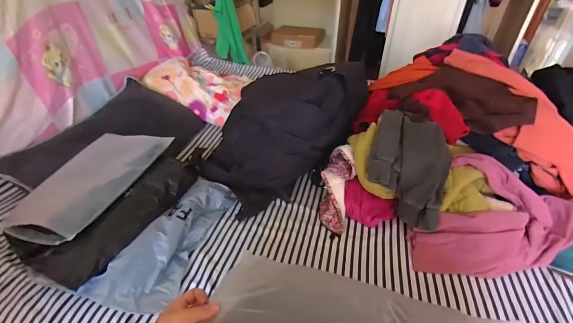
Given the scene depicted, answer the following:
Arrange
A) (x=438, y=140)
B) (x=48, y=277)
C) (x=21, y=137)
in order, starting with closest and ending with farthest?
(x=48, y=277), (x=438, y=140), (x=21, y=137)

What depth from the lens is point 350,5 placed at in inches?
87.90

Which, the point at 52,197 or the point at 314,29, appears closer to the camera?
the point at 52,197

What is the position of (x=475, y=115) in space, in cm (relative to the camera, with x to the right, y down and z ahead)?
(54.1, -13.1, 86.2)

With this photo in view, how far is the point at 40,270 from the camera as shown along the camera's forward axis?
0.69 meters

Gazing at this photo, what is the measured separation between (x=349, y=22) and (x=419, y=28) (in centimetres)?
62.6

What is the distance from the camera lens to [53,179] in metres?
0.81

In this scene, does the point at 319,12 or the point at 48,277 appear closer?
the point at 48,277

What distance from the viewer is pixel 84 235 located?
0.69 metres

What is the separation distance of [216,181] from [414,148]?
1.877 ft

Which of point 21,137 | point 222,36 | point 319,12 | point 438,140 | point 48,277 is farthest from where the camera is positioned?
point 319,12

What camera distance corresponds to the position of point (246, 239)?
32.81 inches

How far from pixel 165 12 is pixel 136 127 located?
64.1 centimetres

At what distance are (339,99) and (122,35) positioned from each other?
3.114ft

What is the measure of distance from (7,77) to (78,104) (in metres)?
0.23

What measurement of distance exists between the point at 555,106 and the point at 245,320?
99.6cm

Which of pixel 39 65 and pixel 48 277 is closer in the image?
pixel 48 277

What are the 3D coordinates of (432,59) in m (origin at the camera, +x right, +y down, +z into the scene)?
(0.504, -0.351, 1.040)

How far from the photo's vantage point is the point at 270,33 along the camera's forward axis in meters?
2.31

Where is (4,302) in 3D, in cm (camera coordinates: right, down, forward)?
(-60.0, 30.0, 64.1)

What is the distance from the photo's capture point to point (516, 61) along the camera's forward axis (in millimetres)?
2044

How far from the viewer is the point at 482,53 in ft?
3.10

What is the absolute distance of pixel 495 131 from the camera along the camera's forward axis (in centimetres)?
83.5
